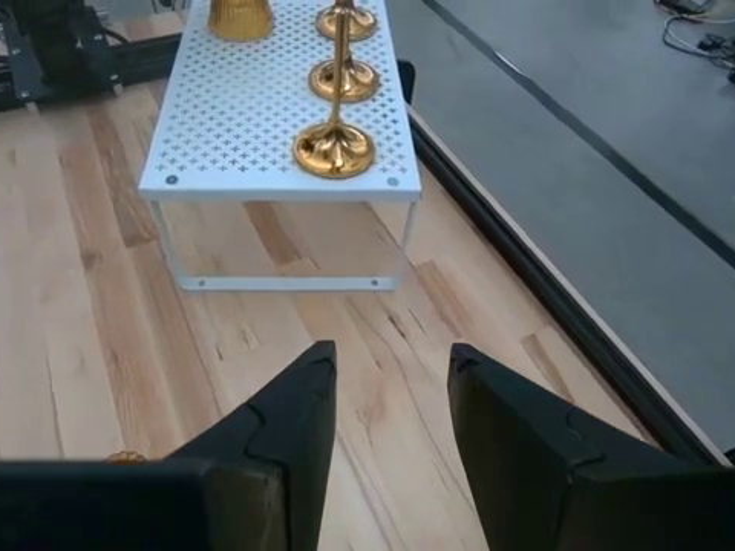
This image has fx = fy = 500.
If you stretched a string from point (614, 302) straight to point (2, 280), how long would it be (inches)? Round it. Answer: It comes to 66 inches.
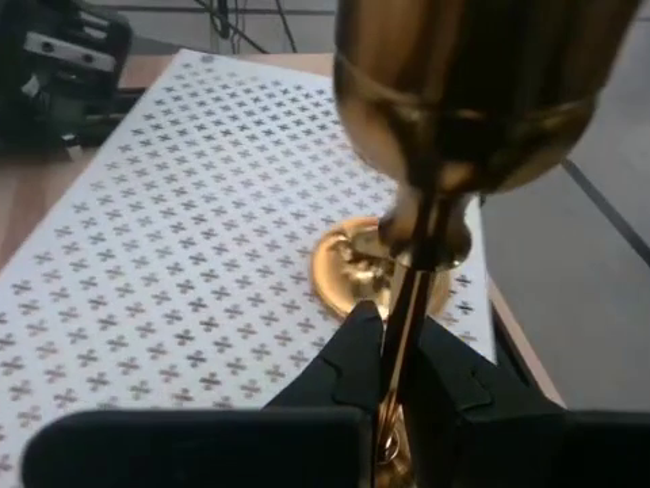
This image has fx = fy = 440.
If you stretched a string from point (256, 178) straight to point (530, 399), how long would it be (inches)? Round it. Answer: It comes to 8 inches.
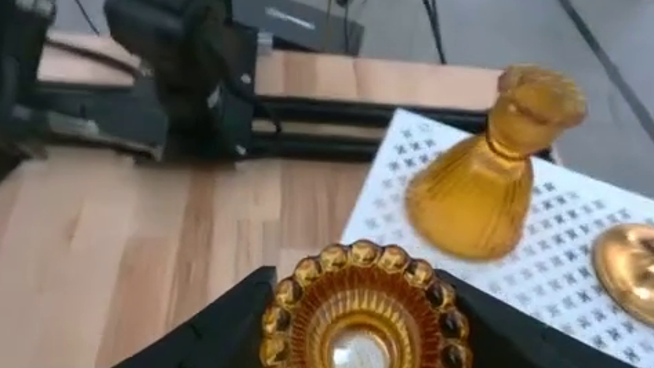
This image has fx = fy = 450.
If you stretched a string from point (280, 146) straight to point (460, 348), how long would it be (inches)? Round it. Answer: It comes to 15 inches.
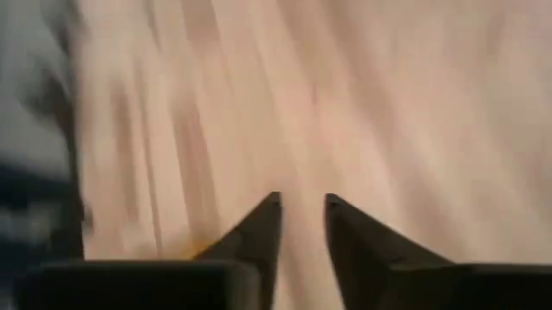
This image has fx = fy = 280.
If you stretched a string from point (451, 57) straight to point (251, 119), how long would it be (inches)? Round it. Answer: It comes to 10 inches.
